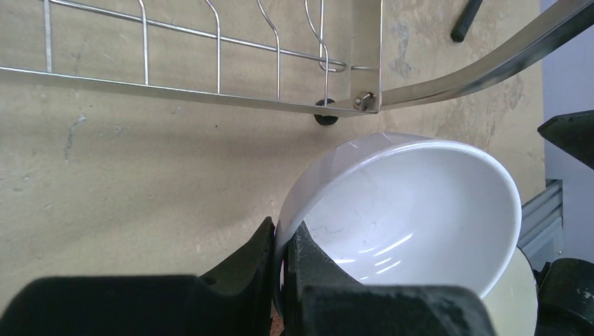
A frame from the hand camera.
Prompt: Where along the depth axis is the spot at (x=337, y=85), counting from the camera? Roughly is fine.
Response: 11 inches

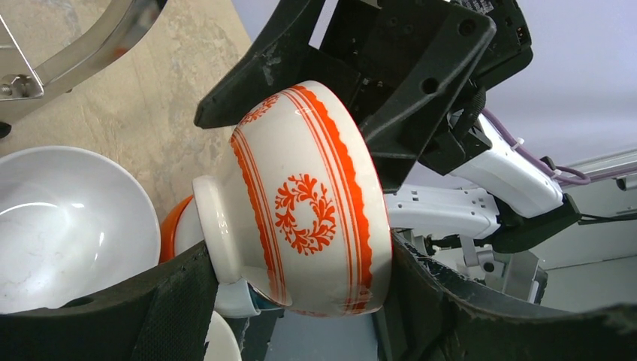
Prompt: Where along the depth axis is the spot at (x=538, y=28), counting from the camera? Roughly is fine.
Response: 21 inches

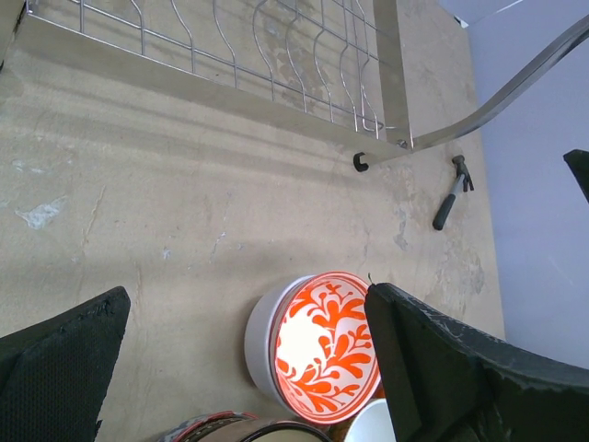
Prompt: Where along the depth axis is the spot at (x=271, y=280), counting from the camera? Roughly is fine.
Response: 14 inches

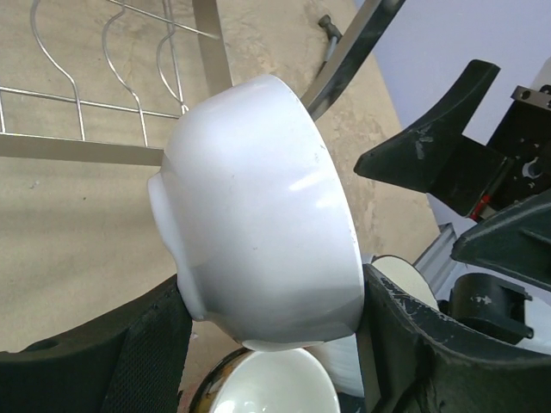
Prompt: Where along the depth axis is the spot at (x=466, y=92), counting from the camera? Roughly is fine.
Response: 10 inches

